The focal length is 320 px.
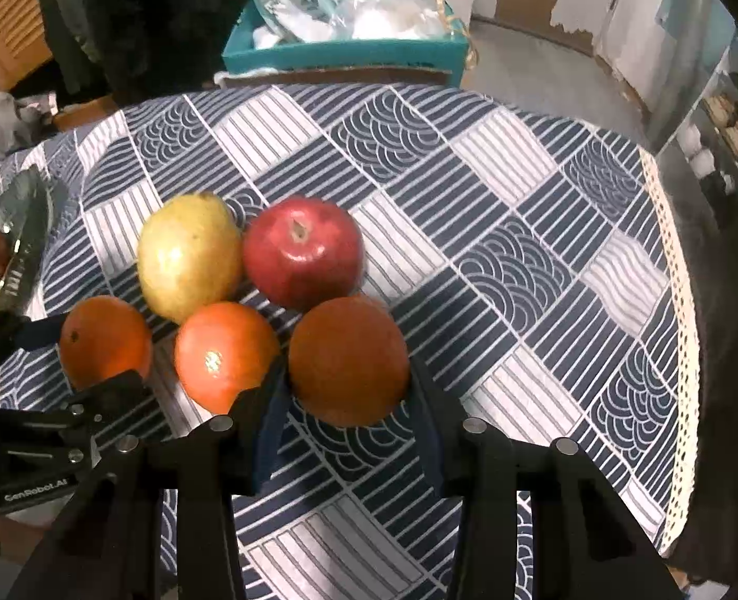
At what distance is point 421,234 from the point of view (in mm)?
225

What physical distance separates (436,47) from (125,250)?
441 millimetres

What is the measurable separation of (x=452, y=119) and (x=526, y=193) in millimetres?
88

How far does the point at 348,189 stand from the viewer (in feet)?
0.766

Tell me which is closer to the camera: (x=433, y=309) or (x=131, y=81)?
(x=433, y=309)

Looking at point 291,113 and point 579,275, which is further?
point 291,113

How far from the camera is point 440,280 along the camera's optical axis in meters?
0.215

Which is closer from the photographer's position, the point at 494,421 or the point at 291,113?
the point at 494,421

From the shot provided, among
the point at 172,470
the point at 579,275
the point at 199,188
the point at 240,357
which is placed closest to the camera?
the point at 172,470

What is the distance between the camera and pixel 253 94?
0.788 ft

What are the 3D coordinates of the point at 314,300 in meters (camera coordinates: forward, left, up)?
(0.173, 0.029, 0.000)

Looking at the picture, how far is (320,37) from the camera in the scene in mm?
356

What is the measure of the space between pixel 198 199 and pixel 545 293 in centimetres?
24.1

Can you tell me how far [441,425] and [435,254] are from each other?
158 millimetres

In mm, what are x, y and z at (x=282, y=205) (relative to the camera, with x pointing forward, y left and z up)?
(170, 48, 52)

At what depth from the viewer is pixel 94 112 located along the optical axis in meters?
0.537

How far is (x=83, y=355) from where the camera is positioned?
0.120 m

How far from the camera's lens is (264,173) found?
0.236 meters

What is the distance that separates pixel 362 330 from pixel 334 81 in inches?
16.75

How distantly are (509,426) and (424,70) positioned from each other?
1.455 feet

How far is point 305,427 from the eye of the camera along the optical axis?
0.592 feet

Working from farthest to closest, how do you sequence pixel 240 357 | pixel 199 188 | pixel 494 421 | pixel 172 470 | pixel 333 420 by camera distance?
pixel 199 188 > pixel 494 421 > pixel 240 357 > pixel 333 420 > pixel 172 470

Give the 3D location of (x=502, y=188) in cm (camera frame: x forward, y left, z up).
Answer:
(23.3, -10.9, 8.8)
